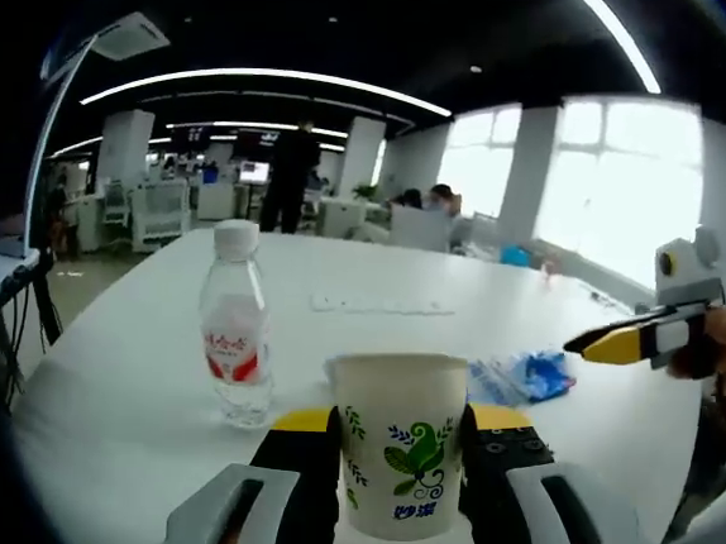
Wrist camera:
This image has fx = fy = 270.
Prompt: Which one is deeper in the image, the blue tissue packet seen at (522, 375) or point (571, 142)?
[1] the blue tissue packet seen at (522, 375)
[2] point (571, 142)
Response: 2

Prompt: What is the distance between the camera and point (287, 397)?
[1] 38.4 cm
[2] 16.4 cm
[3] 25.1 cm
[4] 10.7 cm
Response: 3

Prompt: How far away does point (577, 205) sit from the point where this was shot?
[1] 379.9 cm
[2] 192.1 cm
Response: 2

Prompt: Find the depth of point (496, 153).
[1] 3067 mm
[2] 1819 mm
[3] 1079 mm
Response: 1

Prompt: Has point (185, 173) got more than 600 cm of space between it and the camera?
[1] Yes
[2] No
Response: 2

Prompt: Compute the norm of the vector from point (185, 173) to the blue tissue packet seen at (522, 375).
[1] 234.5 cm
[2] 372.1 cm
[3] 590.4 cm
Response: 2

